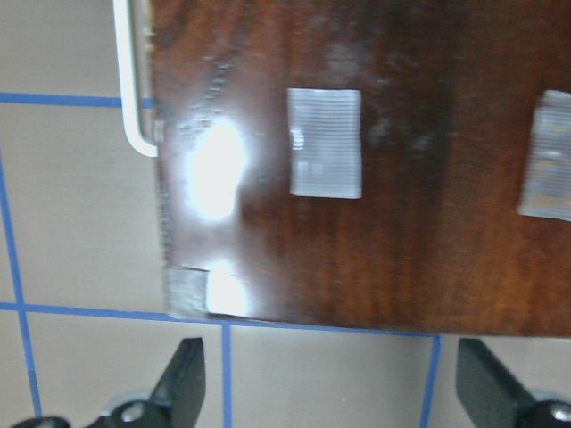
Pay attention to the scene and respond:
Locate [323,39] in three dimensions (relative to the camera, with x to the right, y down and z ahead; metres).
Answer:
(0.016, -0.080, 0.188)

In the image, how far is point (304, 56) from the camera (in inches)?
7.48

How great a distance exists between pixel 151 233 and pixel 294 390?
24.5cm

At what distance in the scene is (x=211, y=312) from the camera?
227 mm

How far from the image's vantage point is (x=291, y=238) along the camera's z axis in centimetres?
21.5

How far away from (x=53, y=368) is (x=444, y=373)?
1.503ft

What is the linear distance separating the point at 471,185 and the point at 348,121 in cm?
6.9

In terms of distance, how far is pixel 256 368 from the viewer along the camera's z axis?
479mm

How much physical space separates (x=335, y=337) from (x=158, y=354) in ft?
0.672

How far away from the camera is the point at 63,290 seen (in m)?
0.462

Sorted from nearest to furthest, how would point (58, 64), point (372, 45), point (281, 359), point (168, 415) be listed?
1. point (168, 415)
2. point (372, 45)
3. point (58, 64)
4. point (281, 359)

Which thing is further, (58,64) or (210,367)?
(210,367)

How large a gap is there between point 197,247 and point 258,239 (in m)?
0.032

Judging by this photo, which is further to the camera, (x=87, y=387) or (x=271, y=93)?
(x=87, y=387)

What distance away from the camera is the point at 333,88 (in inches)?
7.59

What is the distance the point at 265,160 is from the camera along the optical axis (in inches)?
8.01

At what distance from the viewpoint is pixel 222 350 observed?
18.72 inches

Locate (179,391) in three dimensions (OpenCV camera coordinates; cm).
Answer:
(-3.1, 5.0, 11.7)

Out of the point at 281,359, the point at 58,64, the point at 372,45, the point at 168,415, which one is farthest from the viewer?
the point at 281,359

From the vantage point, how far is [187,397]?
12.5cm

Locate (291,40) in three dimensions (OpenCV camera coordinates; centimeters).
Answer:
(0.2, -8.0, 18.8)

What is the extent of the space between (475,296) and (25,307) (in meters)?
0.475

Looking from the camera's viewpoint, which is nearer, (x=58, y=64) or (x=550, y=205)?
(x=550, y=205)
